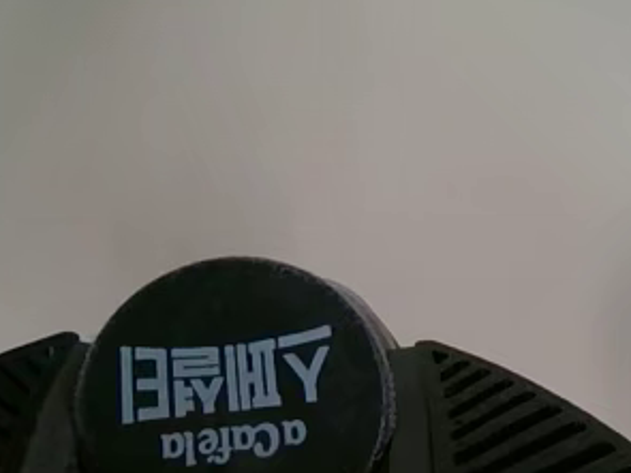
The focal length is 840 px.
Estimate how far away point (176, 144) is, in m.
0.347
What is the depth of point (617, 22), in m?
0.367
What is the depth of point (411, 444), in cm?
10.1
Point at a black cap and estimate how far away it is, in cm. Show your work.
Pixel: (234, 397)
Opposite edges: (78, 415), (392, 415)
Span in pixels = 392 - 78 = 314 px
True span: about 3.9 cm
Depth = focal length * true span / span in pixels = 840 * 3.9 / 314 = 10.4 cm
